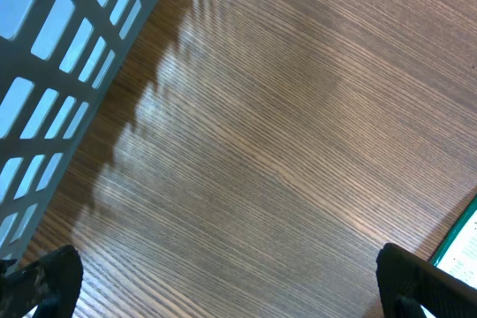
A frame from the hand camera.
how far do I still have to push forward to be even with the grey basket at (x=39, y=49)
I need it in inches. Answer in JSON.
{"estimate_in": 2.7}
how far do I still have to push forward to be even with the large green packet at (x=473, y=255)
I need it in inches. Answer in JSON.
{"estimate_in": 4.4}
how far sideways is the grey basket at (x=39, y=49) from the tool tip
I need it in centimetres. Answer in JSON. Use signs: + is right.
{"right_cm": -8.8}
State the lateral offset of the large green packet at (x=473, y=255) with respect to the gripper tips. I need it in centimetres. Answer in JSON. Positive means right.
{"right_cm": 20.9}
